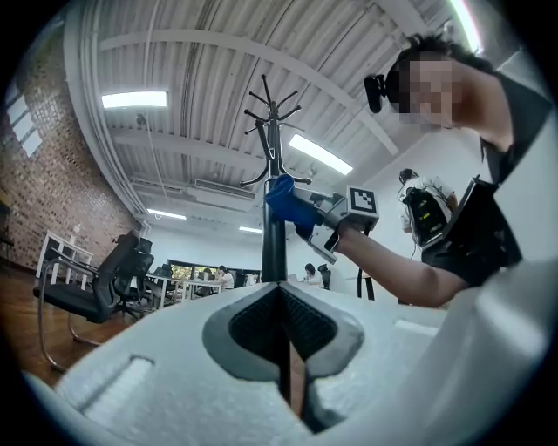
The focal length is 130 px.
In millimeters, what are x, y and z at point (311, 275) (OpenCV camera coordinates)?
(742, 1225, 2715)

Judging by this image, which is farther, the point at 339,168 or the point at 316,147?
the point at 339,168

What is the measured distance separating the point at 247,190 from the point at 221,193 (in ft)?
2.259

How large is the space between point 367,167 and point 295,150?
1662mm

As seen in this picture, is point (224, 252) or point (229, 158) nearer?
point (229, 158)

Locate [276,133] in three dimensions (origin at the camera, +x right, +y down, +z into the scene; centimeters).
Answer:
(-0.4, -33.8, 45.8)

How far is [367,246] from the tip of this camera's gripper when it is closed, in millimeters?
197

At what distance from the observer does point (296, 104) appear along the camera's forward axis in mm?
1571

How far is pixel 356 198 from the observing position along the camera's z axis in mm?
232

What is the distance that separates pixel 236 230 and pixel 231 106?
395.8 centimetres

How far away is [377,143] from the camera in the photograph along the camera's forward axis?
205.4 cm

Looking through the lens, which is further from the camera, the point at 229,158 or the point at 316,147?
the point at 229,158

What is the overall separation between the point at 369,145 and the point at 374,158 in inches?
14.66

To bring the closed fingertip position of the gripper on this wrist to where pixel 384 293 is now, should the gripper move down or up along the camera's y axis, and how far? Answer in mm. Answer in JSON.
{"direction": "down", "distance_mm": 1287}

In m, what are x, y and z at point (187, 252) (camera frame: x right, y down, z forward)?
(-3.200, 1.132, 4.030)

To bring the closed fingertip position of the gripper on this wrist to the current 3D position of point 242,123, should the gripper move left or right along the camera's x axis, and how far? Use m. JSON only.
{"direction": "left", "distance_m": 0.578}

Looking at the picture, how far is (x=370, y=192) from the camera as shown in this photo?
234 millimetres

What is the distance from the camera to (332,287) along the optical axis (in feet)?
9.617

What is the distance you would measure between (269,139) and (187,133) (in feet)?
8.019

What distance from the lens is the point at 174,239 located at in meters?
3.920

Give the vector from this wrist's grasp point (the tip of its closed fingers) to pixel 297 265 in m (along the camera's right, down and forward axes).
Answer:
(0.670, 1.497, 4.231)

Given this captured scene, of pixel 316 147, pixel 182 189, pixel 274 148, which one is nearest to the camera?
pixel 274 148

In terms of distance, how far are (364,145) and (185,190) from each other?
13.160 feet

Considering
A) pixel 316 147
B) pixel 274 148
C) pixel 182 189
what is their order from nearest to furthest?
pixel 274 148, pixel 316 147, pixel 182 189

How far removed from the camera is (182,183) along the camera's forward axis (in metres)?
2.696

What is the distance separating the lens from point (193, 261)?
4031mm

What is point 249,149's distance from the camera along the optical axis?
89.37 inches
